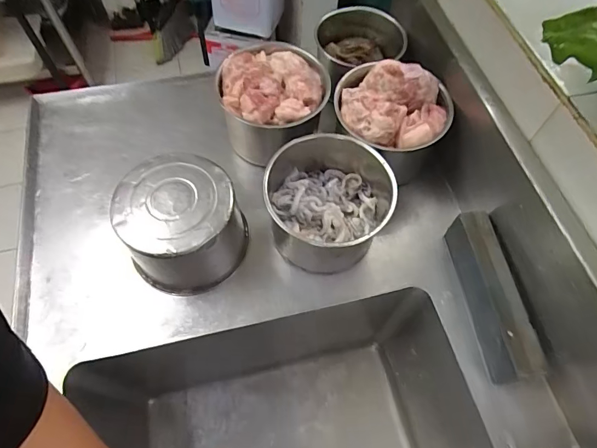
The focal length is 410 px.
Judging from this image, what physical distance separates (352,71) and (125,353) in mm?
533

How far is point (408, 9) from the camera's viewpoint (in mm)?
832

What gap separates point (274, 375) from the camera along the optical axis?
87.5cm

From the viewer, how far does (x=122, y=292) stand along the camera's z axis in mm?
589

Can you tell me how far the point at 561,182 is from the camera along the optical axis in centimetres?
52.6

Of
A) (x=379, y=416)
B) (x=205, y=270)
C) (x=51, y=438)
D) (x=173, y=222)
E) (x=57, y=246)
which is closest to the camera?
(x=51, y=438)

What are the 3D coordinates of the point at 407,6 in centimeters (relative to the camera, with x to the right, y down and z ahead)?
(21.9, -43.8, 82.1)

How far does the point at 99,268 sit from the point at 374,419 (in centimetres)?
60.3

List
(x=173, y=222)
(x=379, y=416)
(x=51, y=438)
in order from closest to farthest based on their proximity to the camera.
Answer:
(x=51, y=438) < (x=173, y=222) < (x=379, y=416)

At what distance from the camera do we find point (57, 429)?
24.7 cm

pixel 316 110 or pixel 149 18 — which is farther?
pixel 149 18

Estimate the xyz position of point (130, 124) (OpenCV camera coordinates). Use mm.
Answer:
(-308, -183, 748)

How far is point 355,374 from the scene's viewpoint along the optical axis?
0.876m

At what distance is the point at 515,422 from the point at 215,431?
55.8 cm

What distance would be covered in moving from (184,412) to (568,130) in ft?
2.682

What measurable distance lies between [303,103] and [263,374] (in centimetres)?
57.0

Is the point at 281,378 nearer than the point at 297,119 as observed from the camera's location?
No

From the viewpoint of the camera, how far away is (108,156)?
2.338 ft

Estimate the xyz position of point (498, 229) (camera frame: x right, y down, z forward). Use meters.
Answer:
(0.285, 0.008, 0.582)

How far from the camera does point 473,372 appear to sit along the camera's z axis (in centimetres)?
55.7

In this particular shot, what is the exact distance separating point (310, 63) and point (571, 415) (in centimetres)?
62.6

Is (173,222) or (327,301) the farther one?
(327,301)

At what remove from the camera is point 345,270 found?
2.018ft
